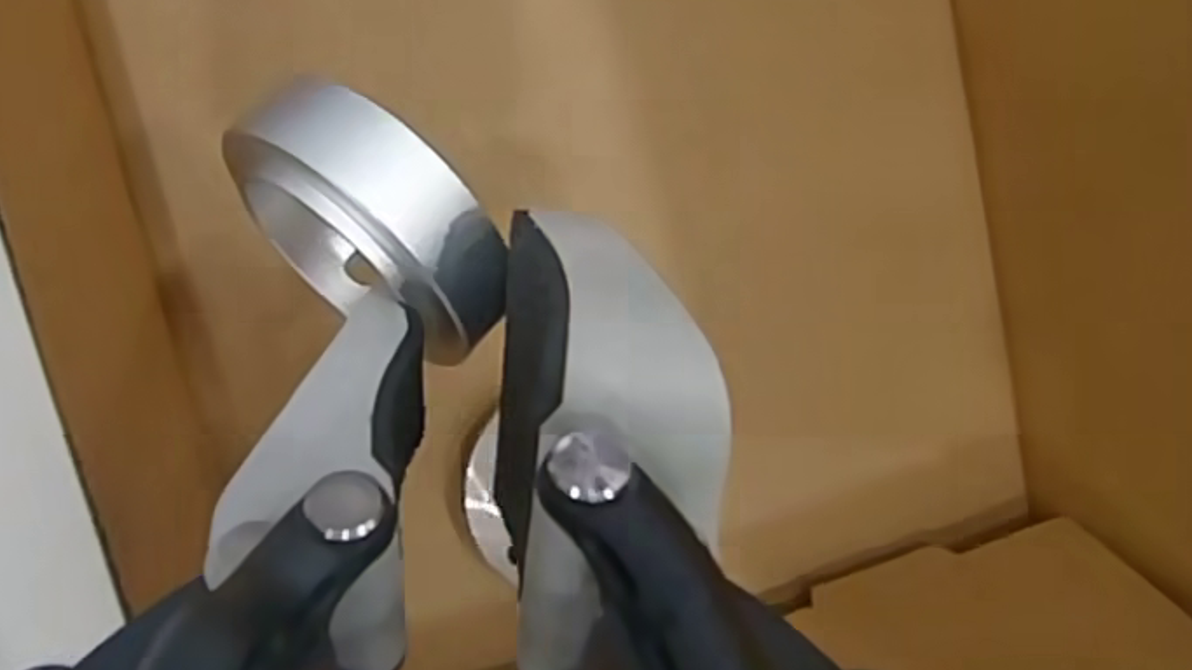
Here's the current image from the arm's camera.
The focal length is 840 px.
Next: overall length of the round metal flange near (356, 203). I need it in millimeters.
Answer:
44
